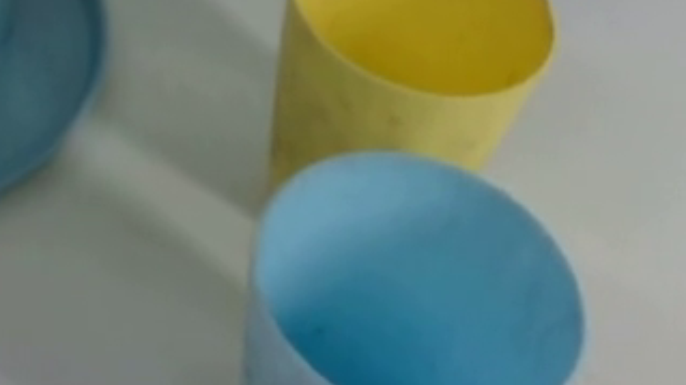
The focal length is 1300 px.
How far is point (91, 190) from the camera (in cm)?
40.9
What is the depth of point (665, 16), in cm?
53.0
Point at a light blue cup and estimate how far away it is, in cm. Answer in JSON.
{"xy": [416, 319], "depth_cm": 35.0}
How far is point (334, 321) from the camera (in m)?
0.355
